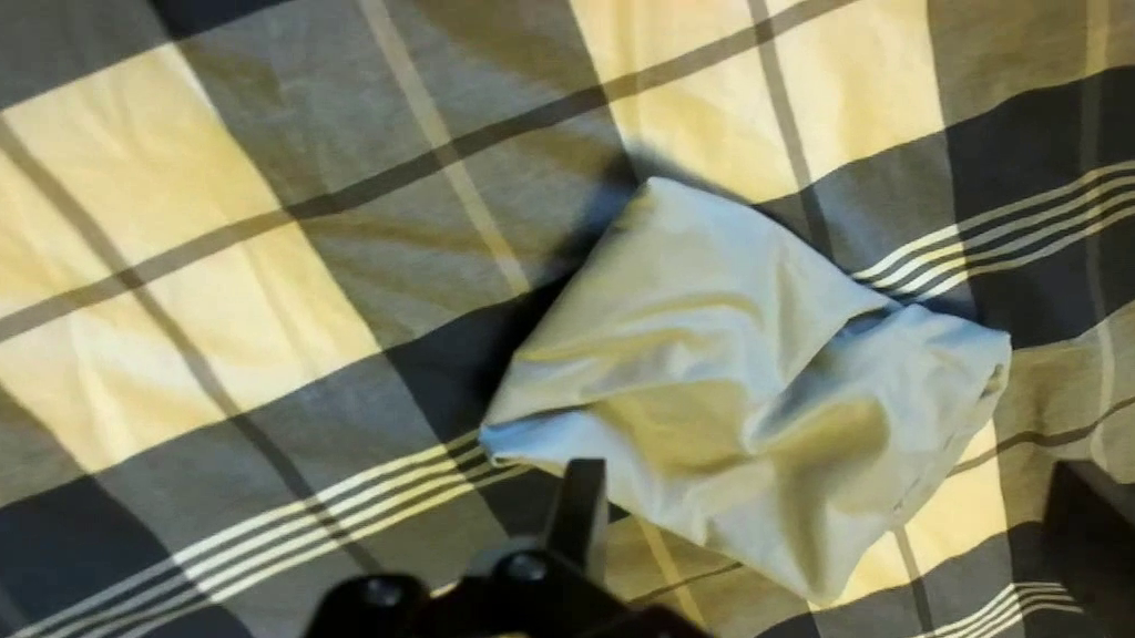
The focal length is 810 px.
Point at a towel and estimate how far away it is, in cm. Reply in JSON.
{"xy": [776, 397], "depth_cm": 43.7}
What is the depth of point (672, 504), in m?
0.46
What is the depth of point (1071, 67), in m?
0.41
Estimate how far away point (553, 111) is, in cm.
37.2
